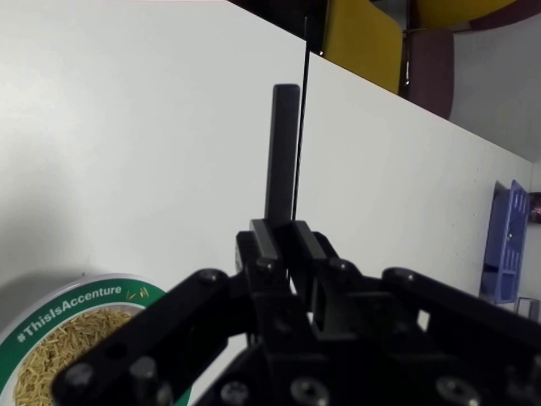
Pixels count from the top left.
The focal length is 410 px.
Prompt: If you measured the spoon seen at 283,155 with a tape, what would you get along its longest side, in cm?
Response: roughly 5.5 centimeters

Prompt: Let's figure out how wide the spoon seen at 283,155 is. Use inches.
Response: roughly 0.4 inches

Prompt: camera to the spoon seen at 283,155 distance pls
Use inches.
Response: roughly 6.4 inches

